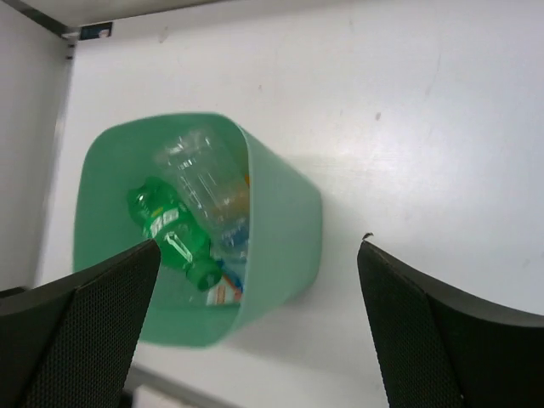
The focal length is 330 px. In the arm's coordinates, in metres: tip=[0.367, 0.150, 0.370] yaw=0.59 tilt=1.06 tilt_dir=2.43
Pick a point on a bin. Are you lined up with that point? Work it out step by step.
Bin: at (284, 254)
Spot straight below the gripper: (374, 247)
Offset right in the picture ~ -0.060 m
Offset up in the picture ~ -0.008 m
Picture right, in the arm's axes = (cos(yaw), sin(yaw)) = (cos(0.59), sin(0.59)) = (0.831, 0.556)
Picture up, in the arm's axes = (-sin(yaw), cos(yaw)) = (-0.556, 0.831)
Move = offset right * picture right + offset up * picture up = -0.060 * (0.831, 0.556) + (-0.008) * (-0.556, 0.831) = (-0.045, -0.040) m
Goal = tip + move = (0.367, 0.150) + (-0.045, -0.040) = (0.322, 0.110) m
Length of the move = sqrt((-0.045)**2 + (-0.040)**2) = 0.060 m
Lined up (within 0.02 m)? 0.060 >= 0.02, so no
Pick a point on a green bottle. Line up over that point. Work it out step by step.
Green bottle: at (157, 210)
Spot straight below the gripper: (374, 247)
Offset right in the picture ~ -0.189 m
Offset up in the picture ~ 0.036 m
Picture right, in the arm's axes = (cos(yaw), sin(yaw)) = (cos(0.59), sin(0.59)) = (0.831, 0.556)
Picture up, in the arm's axes = (-sin(yaw), cos(yaw)) = (-0.556, 0.831)
Move = offset right * picture right + offset up * picture up = -0.189 * (0.831, 0.556) + 0.036 * (-0.556, 0.831) = (-0.177, -0.075) m
Goal = tip + move = (0.367, 0.150) + (-0.177, -0.075) = (0.190, 0.075) m
Length of the move = sqrt((-0.177)**2 + (-0.075)**2) = 0.192 m
Lined up before moving (within 0.02 m)? 0.192 >= 0.02, so no
